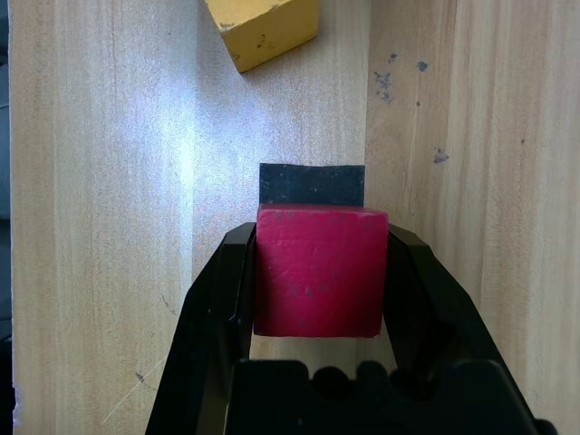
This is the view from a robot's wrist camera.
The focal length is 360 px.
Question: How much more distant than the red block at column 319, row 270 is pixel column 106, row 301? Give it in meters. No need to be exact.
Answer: 0.06 meters

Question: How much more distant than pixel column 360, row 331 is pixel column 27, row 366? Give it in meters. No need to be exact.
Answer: 0.06 meters

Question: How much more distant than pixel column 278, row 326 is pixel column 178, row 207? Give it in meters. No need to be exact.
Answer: 0.06 meters

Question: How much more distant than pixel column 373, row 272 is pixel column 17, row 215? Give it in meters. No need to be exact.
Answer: 0.06 meters

